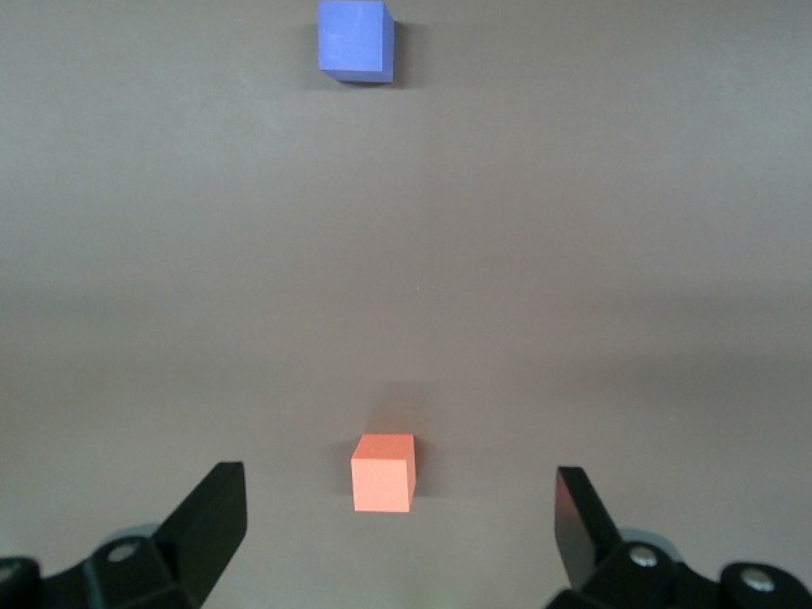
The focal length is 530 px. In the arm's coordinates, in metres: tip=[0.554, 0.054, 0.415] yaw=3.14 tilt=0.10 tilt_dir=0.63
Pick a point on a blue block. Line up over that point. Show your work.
Blue block: pixel (356, 29)
Going straight down, the gripper lands at: (457, 270)
Error right in the picture ≈ -0.088 m
Error up in the picture ≈ 0.231 m
Picture right, in the arm's axes = (cos(yaw), sin(yaw)) = (cos(3.14), sin(3.14)) = (-1.000, 0.002)
Picture up, in the arm's axes = (-sin(yaw), cos(yaw)) = (-0.002, -1.000)
Move = error right × picture right + error up × picture up = -0.088 × (-1.000, 0.002) + 0.231 × (-0.002, -1.000) = (0.088, -0.231) m
Target = tip + move = (0.554, 0.054) + (0.088, -0.231) = (0.642, -0.177) m
Distance to move = √(0.088² + (-0.231)²) = 0.247 m
Lined up before moving (within 0.02 m)? 0.247 ≥ 0.02, so no
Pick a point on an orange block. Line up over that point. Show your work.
Orange block: pixel (384, 459)
Going straight down, the gripper lands at: (457, 270)
Error right in the picture ≈ -0.079 m
Error up in the picture ≈ -0.198 m
Picture right, in the arm's axes = (cos(yaw), sin(yaw)) = (cos(3.14), sin(3.14)) = (-1.000, 0.002)
Picture up, in the arm's axes = (-sin(yaw), cos(yaw)) = (-0.002, -1.000)
Move = error right × picture right + error up × picture up = -0.079 × (-1.000, 0.002) + (-0.198) × (-0.002, -1.000) = (0.079, 0.198) m
Target = tip + move = (0.554, 0.054) + (0.079, 0.198) = (0.633, 0.252) m
Distance to move = √(0.079² + 0.198²) = 0.213 m
Lined up before moving (within 0.02 m)? 0.213 ≥ 0.02, so no
